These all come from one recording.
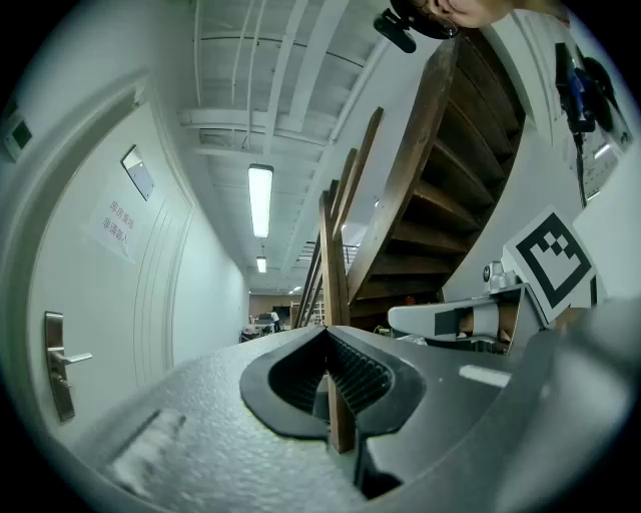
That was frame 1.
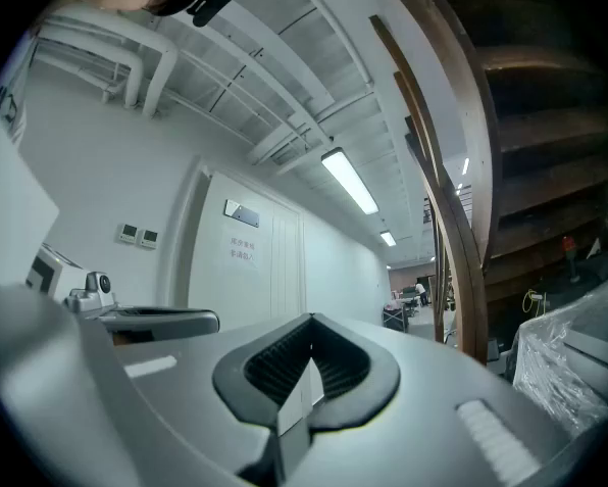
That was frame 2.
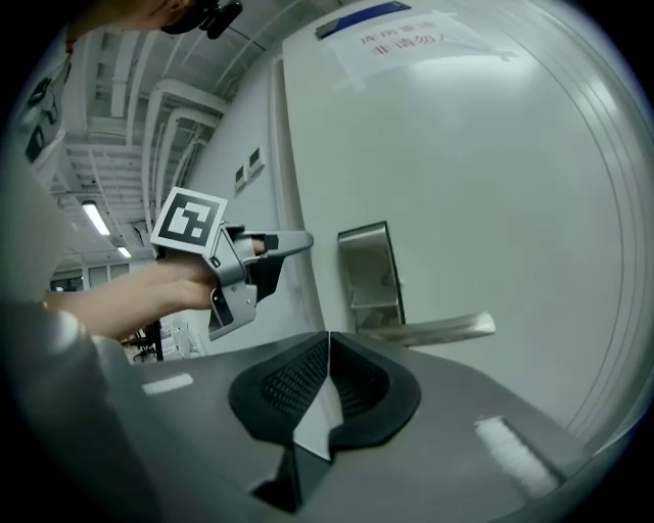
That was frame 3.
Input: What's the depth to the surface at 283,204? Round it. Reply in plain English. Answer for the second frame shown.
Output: About 139cm.
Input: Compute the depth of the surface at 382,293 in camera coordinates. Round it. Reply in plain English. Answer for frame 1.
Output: Maybe 116cm.
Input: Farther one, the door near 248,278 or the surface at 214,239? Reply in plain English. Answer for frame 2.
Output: Looks like the door near 248,278.
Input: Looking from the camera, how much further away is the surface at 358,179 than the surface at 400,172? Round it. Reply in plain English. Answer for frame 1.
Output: It's 27cm farther away.
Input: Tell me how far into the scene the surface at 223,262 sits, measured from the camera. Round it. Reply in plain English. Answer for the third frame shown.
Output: 14cm.
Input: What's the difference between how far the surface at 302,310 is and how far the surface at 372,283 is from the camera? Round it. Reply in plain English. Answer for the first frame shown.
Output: 82cm, approximately.
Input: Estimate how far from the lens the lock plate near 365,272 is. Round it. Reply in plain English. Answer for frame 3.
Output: Estimated at 20cm.
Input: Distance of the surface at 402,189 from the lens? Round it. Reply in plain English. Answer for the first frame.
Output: About 67cm.
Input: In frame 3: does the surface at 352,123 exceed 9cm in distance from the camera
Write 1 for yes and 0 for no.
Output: 1
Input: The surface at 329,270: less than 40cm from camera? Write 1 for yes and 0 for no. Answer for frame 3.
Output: 1
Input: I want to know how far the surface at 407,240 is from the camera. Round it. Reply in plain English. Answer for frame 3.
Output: 18cm from the camera.
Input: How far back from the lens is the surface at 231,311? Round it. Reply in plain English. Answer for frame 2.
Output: The depth is 81cm.
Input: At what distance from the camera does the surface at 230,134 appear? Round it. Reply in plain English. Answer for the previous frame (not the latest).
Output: Looks like 108cm.
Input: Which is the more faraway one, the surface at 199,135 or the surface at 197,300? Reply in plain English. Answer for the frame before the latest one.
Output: I think the surface at 199,135.
